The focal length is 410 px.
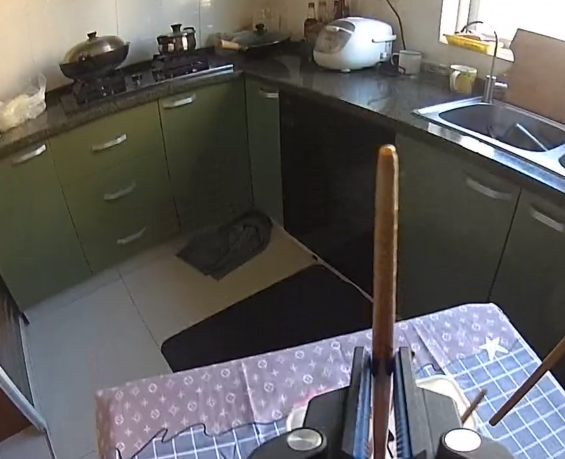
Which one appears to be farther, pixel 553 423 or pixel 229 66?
pixel 229 66

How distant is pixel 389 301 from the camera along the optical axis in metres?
0.110

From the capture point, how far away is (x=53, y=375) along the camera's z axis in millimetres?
1382

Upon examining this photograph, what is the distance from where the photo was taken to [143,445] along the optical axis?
0.436 metres

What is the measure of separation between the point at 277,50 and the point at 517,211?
1438 millimetres

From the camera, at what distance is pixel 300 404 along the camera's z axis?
471 mm

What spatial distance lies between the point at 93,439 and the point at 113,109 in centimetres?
116.8

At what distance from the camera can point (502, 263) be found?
3.005 ft

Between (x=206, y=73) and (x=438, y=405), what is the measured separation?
5.707 feet

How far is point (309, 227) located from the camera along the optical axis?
1.706m

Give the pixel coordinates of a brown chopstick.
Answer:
(385, 251)

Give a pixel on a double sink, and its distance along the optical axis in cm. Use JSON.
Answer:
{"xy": [557, 151], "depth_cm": 87.7}

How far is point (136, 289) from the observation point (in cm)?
175.9

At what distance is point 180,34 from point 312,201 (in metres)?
0.986

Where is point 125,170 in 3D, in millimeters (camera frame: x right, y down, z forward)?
(-658, -246, 1611)

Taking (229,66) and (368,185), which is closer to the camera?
(368,185)

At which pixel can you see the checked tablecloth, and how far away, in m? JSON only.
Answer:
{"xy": [557, 424], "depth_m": 0.384}

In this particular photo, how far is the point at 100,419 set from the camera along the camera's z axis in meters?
0.478

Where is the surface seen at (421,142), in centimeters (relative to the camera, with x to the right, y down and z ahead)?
(35.4, -23.3, 101.6)

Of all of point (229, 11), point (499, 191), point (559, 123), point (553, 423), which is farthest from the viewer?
point (229, 11)
